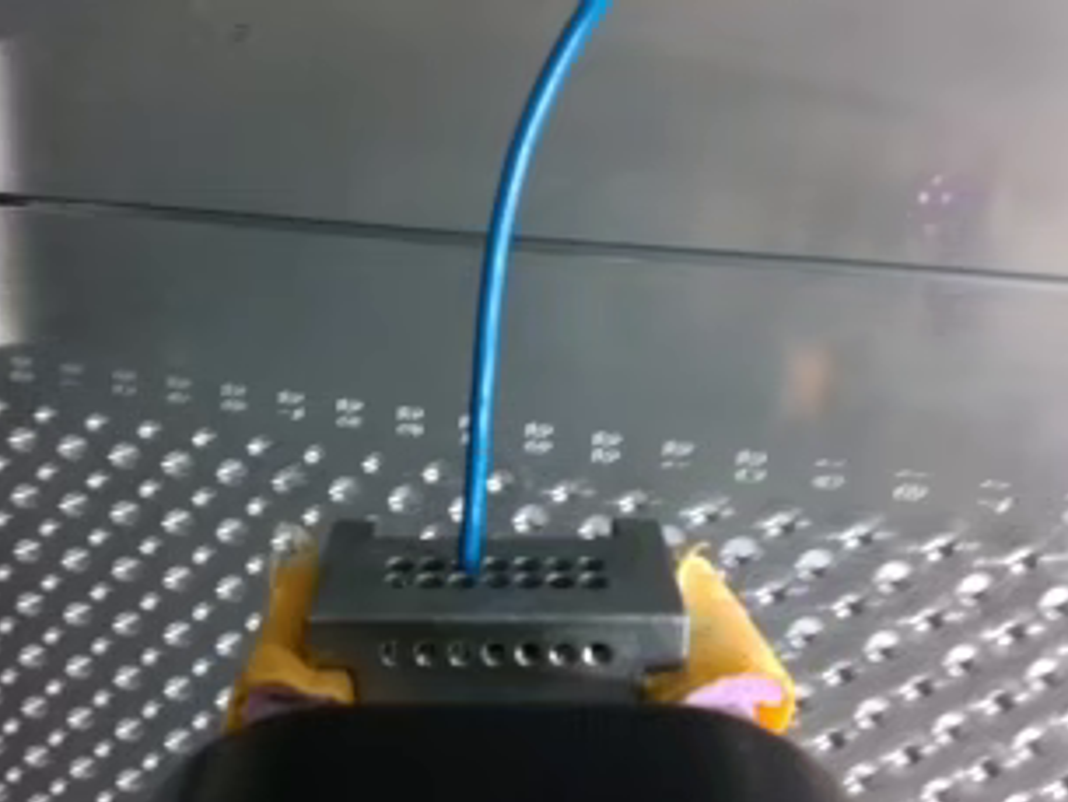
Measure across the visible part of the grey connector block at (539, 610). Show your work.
Real size ≈ 4.2 cm
Edges: (312, 614), (684, 609)
Size in the image = √((684 - 312)² + (614 - 609)²) = 372 px
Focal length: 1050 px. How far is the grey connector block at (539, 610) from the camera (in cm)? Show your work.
Depth = focal length × real size / size in the image = 1050 × 4.2 / 372 = 11.9 cm
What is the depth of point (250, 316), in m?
0.325
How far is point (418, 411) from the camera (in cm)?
31.4
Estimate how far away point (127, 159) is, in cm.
32.7
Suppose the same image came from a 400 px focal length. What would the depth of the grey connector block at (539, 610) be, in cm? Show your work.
Depth = focal length × real size / size in the image = 400 × 4.2 / 372 = 4.5 cm
